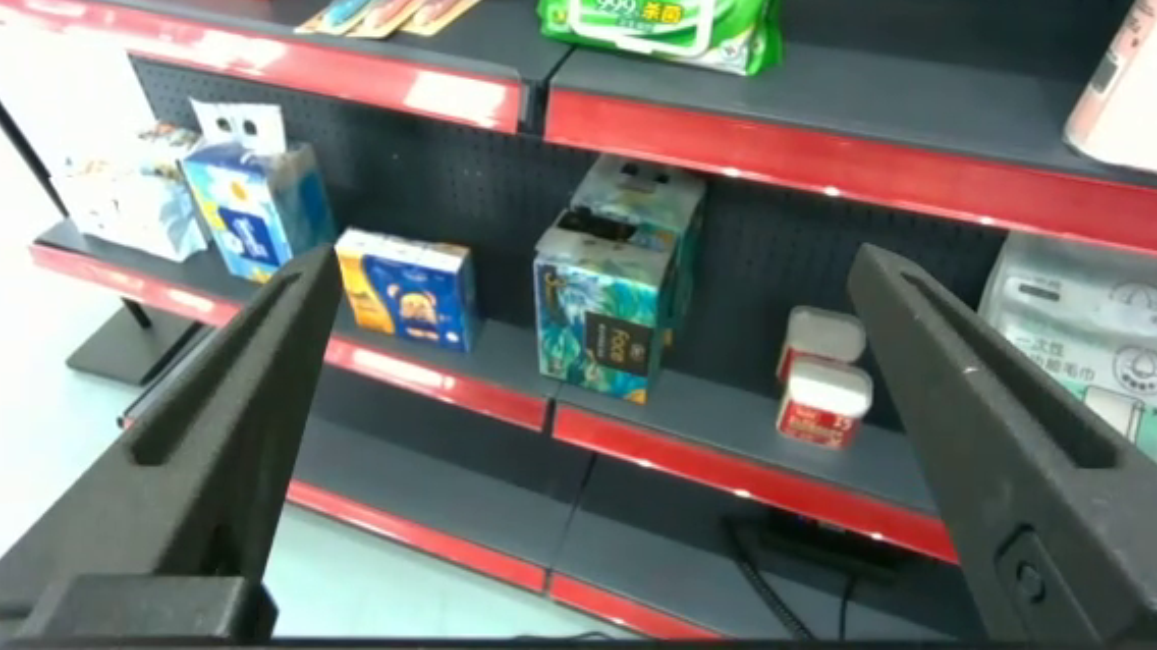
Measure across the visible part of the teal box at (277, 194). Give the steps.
Real size ≈ 15.3 cm
Edge pixels: (208, 225), (318, 177)
Size in the image = sqrt((318 - 208)^2 + (225 - 177)^2) = 120 px
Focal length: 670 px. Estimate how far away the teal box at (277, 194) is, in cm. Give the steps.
Depth = focal length * real size / size in the image = 670 * 15.3 / 120 = 85.4 cm
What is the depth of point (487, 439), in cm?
114.6
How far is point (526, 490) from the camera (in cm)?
107.6
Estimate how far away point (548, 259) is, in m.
0.673
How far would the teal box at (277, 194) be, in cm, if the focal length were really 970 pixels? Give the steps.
Depth = focal length * real size / size in the image = 970 * 15.3 / 120 = 123.7 cm
